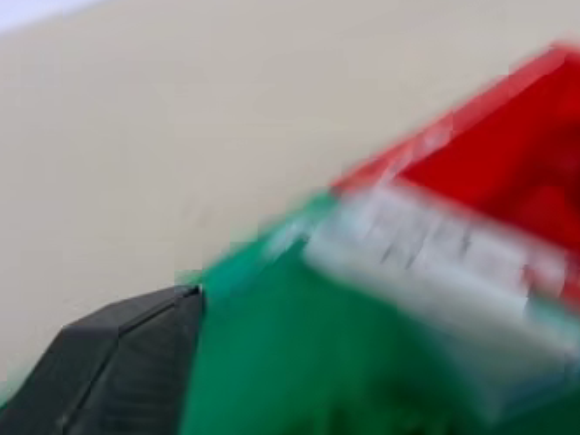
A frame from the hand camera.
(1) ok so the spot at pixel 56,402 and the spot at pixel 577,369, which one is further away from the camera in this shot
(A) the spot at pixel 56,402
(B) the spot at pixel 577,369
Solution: B
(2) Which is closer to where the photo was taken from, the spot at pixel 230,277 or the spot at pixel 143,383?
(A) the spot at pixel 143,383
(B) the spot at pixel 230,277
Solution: A
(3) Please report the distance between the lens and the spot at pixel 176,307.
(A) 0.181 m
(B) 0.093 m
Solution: B
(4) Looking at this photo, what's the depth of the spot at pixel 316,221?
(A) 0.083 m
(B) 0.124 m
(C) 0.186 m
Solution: C
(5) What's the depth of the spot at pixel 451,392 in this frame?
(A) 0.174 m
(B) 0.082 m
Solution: A
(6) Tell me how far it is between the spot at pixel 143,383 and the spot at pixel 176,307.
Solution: 0.016 m
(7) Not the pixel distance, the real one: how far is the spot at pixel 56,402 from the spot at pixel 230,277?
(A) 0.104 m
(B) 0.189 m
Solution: A
